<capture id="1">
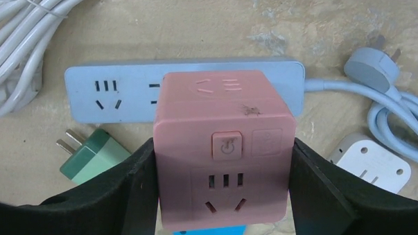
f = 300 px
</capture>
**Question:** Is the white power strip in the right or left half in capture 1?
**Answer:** right

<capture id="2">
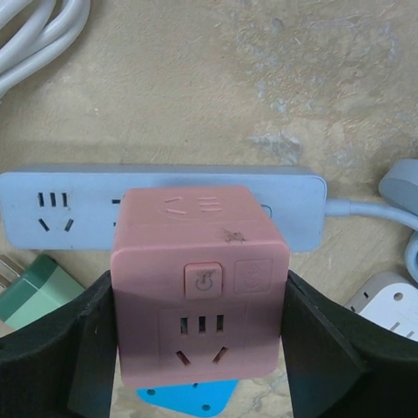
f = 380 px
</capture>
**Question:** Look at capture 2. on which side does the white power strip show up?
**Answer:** right

